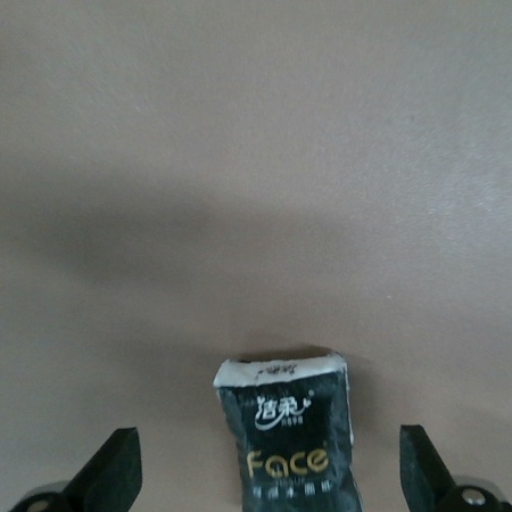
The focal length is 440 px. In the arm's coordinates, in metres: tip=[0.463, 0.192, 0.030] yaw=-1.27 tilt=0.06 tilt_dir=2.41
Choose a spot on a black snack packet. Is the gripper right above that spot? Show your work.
Black snack packet: pixel (291, 449)
Where the gripper would land: (270, 435)
Error right in the picture ~ 0.009 m
Error up in the picture ~ -0.003 m
Picture right, in the arm's axes = (cos(yaw), sin(yaw)) = (cos(-1.27), sin(-1.27)) = (0.296, -0.955)
Picture up, in the arm's axes = (-sin(yaw), cos(yaw)) = (0.955, 0.296)
Move = error right * picture right + error up * picture up = 0.009 * (0.296, -0.955) + (-0.003) * (0.955, 0.296) = (0.000, -0.009) m
Goal = tip + move = (0.463, 0.192) + (0.000, -0.009) = (0.463, 0.183) m
Distance to move = sqrt(0.000**2 + (-0.009)**2) = 0.009 m
Lined up (within 0.02 m)? 0.009 < 0.02, so yes
